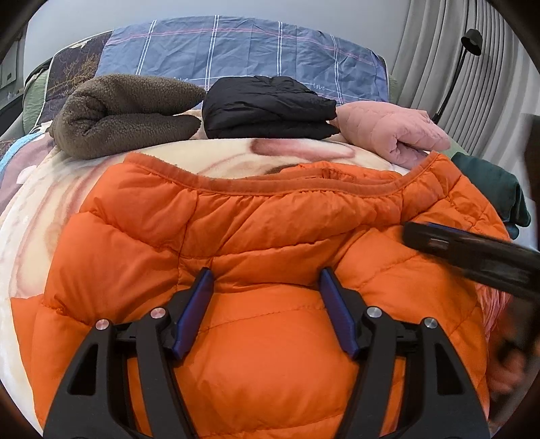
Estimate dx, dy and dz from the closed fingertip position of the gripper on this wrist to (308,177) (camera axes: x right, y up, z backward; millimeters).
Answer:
(27, 64, -4)

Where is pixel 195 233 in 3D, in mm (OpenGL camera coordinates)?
(-41, -7, -115)

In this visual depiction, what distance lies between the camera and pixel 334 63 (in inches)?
31.53

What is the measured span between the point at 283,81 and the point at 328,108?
0.17 meters

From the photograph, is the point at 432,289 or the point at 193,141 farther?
the point at 193,141

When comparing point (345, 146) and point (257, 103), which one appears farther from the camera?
point (345, 146)

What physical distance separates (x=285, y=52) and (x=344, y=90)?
0.35 meters

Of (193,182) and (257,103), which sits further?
(257,103)

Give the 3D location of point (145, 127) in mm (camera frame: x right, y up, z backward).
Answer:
(-188, 143, -256)

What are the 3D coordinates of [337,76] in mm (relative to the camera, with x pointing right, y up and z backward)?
(350, 728, -820)

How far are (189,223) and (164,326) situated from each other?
0.06 meters

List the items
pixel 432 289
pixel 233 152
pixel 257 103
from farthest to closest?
pixel 257 103
pixel 233 152
pixel 432 289

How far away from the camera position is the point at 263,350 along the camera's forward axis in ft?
0.24

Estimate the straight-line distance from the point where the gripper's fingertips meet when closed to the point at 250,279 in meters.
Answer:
0.02

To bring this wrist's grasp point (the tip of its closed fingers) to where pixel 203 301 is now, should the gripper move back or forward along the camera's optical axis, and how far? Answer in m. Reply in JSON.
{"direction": "back", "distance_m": 0.034}

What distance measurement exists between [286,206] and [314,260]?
0.04m

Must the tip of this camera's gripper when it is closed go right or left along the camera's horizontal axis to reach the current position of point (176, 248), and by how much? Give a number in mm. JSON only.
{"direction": "left", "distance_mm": 55}

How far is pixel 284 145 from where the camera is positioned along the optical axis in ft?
0.98

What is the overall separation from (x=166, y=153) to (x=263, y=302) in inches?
8.94

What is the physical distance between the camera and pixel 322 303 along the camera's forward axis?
0.10 metres

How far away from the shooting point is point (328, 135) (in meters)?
0.37

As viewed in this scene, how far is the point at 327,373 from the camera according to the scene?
6.1 centimetres

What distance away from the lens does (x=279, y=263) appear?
115mm

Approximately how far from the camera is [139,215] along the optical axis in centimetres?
10.4

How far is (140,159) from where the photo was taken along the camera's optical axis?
0.11 meters

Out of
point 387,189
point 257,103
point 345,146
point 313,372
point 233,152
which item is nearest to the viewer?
point 313,372

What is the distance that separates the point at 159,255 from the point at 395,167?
0.39 metres
